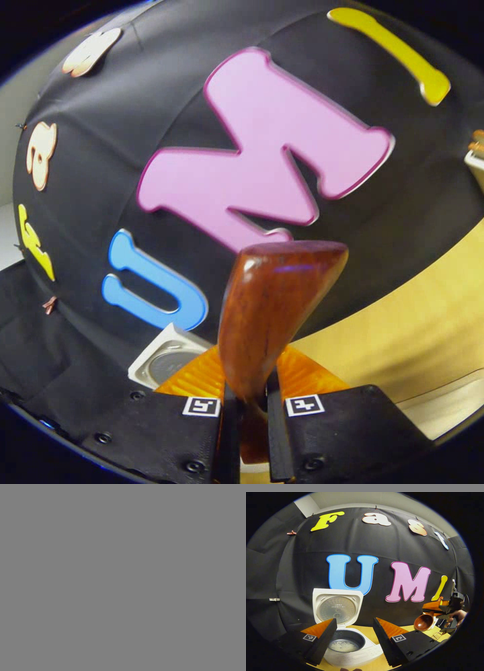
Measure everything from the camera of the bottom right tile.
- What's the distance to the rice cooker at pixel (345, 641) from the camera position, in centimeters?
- Depth: 34.3 cm.
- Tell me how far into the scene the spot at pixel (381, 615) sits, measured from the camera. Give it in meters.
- Approximately 0.556 m.
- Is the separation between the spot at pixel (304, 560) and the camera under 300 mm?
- No.
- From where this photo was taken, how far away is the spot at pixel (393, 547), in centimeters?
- Roughly 47.9 cm.
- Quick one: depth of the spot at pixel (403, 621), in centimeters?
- 56.9 cm, roughly.
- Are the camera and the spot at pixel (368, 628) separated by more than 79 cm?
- No.
